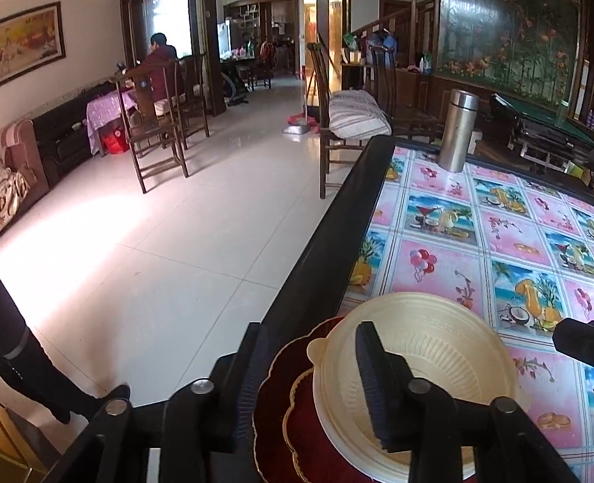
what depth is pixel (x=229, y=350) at 112.0 centimeters
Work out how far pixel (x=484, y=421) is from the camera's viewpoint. 5.8 centimeters
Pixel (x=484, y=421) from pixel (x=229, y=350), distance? 117.6 centimeters
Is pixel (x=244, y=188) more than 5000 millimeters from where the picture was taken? no
